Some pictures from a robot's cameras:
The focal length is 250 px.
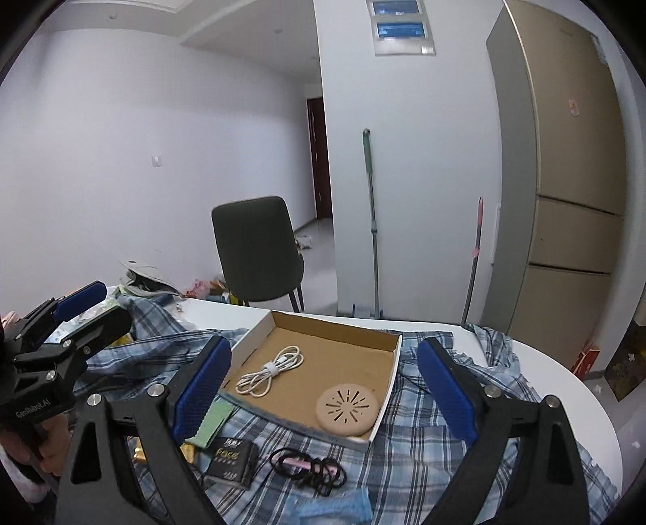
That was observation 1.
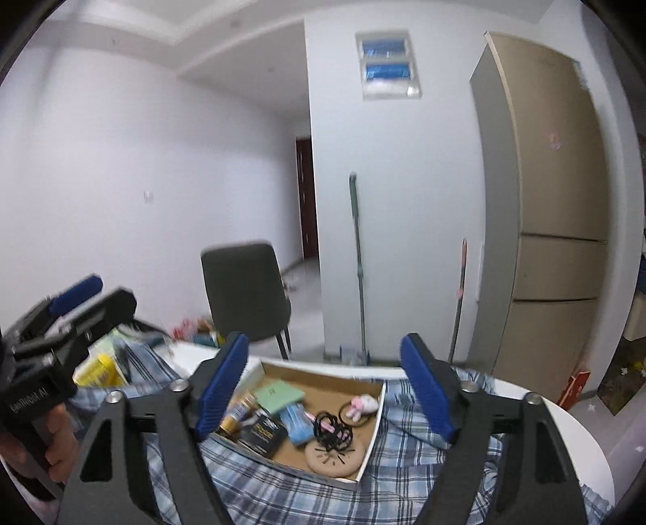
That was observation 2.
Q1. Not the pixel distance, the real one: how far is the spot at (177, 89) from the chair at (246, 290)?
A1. approximately 2.002m

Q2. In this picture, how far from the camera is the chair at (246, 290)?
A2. approximately 1.129m

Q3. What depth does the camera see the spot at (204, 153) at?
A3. approximately 2.036m

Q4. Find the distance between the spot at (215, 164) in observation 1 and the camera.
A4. approximately 2.059m

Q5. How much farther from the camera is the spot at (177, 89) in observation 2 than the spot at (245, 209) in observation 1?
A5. 0.488m

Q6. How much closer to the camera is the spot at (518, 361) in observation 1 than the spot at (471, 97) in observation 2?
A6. 0.632m

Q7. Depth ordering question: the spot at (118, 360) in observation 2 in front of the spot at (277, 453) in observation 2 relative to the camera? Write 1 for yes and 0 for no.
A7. 0

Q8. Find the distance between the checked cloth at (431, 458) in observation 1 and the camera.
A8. approximately 0.210m

